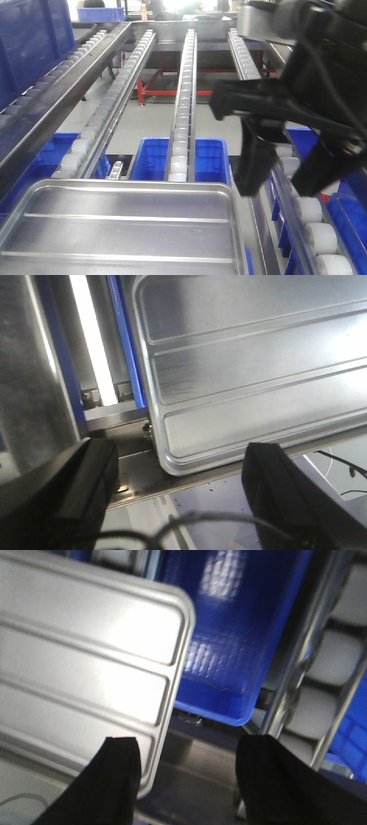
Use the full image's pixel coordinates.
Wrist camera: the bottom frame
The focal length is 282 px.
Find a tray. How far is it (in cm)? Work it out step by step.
Location: (80, 664)
Opposite edges: (50, 766), (103, 568)
Span in the image = √((103 − 50)² + (766 − 568)²) = 205 px
Real span ≈ 15.3 cm
Distance = focal length × real span ÷ span in the image = 282 × 15.3 ÷ 205 = 21.0 cm
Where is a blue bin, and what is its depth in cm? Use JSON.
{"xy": [229, 653], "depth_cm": 69.8}
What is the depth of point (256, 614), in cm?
66.6
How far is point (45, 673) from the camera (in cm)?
21.1
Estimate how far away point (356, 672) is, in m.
0.186
